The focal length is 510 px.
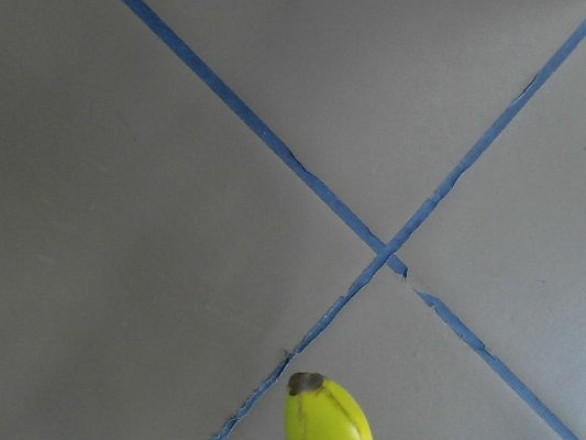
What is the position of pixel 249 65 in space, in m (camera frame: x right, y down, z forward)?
(-0.031, -0.111, 0.365)

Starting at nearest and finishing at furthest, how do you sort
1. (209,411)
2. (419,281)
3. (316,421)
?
(316,421) < (209,411) < (419,281)

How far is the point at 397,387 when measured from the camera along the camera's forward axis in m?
0.423

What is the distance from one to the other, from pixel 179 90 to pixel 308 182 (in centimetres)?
11.3

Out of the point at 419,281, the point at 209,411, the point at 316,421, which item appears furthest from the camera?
the point at 419,281

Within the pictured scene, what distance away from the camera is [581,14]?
0.420 m

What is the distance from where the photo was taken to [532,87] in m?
0.417

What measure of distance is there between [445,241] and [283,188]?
0.467ft

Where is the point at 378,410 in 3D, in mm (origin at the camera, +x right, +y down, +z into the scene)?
(70, 157, 421)

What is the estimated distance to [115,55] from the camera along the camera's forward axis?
34.5 cm

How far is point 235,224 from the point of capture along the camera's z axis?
0.377m

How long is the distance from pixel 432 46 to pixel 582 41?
136 mm

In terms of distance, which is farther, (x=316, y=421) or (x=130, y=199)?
(x=130, y=199)

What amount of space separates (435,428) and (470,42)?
1.046 feet

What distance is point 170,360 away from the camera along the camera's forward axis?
0.378 m

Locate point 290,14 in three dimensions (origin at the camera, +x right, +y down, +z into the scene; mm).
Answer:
(-2, -148, 368)

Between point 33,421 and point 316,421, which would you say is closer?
point 316,421

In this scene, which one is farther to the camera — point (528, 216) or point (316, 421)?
point (528, 216)

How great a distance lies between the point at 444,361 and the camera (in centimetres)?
43.0

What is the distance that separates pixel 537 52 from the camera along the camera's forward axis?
0.415 m

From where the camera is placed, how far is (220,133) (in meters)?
0.366

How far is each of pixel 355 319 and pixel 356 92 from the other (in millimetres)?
176

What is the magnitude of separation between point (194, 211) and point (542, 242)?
294 millimetres
